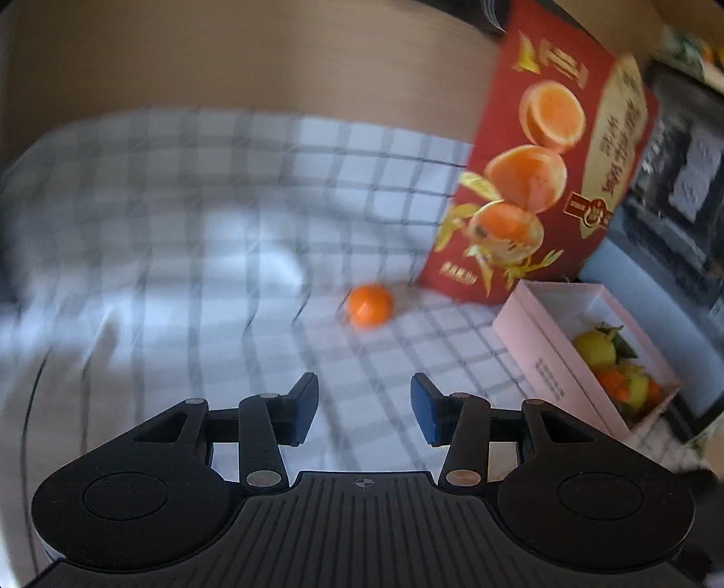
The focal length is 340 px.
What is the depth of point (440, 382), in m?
0.290
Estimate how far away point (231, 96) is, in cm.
23.4
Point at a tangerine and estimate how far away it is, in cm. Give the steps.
Position in the image: (370, 304)
Edge pixels: (345, 308), (394, 303)
Size in pixels = sqrt((394 - 345)^2 + (308 - 303)^2) = 49 px
Real size: about 4.4 cm
Distance = focal length * real size / size in pixels = 340 * 4.4 / 49 = 30.5 cm
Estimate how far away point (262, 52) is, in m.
0.217
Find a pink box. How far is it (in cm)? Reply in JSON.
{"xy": [543, 362], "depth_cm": 29.5}
